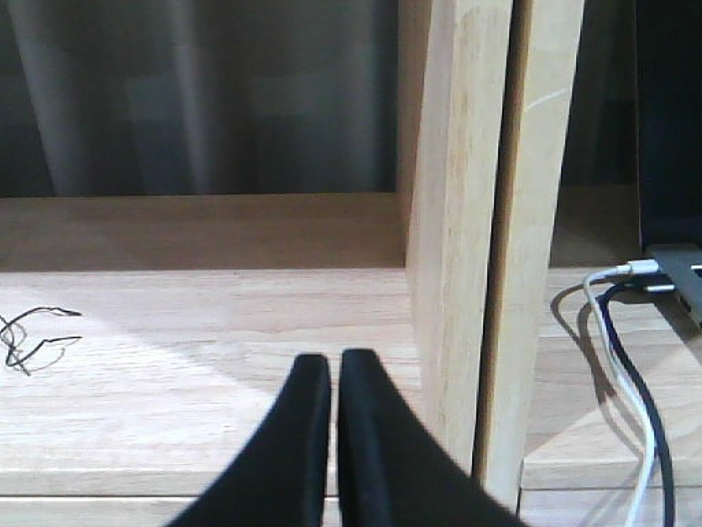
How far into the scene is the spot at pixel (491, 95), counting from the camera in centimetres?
22.4 centimetres, roughly.

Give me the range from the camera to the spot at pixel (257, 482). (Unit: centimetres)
7.8 centimetres, roughly.

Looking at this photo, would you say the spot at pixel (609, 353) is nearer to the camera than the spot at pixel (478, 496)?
no

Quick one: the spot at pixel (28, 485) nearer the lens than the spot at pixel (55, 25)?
yes

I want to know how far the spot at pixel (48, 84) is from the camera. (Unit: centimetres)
Maybe 58.8 centimetres.

